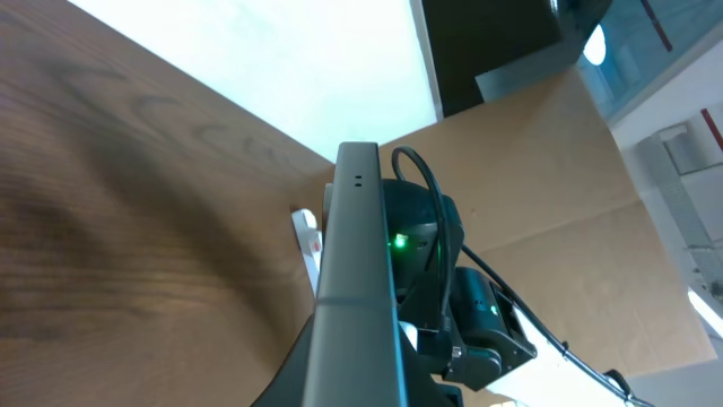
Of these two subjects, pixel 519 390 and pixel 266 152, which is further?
pixel 266 152

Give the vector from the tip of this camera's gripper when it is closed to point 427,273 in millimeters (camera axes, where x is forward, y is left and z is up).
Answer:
(145, -42, -11)

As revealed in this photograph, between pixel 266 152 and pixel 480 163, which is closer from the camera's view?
pixel 266 152

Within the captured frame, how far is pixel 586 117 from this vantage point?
3.185ft

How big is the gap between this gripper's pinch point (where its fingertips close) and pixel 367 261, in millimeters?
22

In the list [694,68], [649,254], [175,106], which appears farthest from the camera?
[694,68]

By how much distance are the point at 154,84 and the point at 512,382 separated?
1.769 ft

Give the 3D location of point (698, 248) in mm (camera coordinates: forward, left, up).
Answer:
(2666, -2453, -323)

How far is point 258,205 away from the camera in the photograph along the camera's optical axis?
2.126ft

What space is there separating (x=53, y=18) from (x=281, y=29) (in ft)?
0.88

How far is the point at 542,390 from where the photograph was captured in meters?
0.28

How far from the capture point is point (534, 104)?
1.02 m

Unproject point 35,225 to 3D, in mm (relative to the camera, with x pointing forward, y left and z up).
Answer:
(291, 263, -17)

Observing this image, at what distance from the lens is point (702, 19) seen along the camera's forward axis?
85.29 inches

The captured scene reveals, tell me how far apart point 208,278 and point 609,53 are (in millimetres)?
3271

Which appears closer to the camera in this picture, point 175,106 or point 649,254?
point 175,106

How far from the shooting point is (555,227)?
38.06 inches

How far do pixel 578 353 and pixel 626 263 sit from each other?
0.25m

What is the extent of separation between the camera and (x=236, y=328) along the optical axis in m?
0.48

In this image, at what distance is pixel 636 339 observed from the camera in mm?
885

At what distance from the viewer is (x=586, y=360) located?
0.91 metres

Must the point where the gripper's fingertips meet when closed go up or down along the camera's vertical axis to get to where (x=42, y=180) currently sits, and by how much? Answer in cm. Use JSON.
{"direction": "up", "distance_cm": 5.4}

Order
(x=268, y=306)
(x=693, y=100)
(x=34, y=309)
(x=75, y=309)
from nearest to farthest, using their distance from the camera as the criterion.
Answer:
1. (x=34, y=309)
2. (x=75, y=309)
3. (x=268, y=306)
4. (x=693, y=100)

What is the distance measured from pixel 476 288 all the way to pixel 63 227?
346 millimetres

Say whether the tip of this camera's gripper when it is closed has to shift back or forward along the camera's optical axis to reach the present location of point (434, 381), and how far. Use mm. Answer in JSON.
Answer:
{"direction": "back", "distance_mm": 34}

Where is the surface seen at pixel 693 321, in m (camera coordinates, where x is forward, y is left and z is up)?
(0.861, -0.778, -0.278)

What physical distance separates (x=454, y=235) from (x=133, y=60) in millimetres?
471
